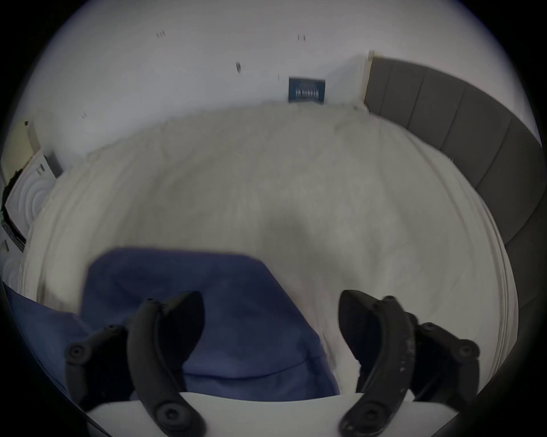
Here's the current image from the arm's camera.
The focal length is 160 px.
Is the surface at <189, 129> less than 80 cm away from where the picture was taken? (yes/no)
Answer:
Yes
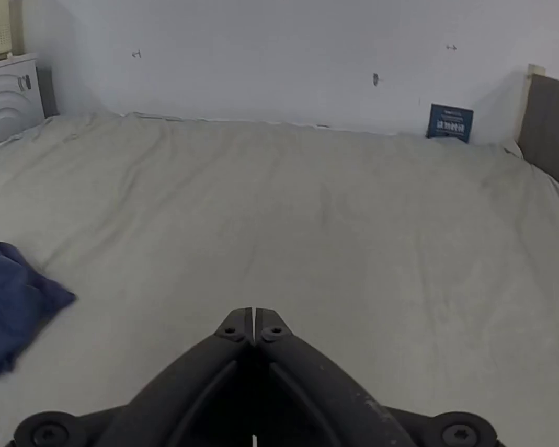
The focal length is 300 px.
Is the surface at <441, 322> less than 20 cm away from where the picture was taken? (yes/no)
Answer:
No
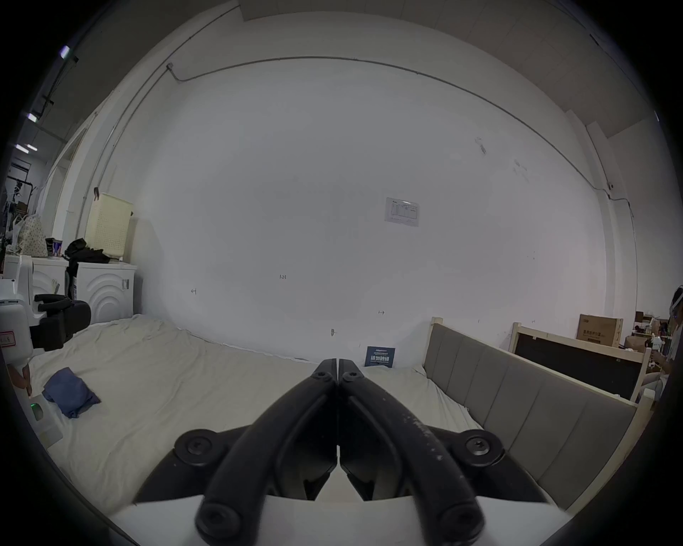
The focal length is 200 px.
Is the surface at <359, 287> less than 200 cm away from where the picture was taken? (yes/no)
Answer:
Yes
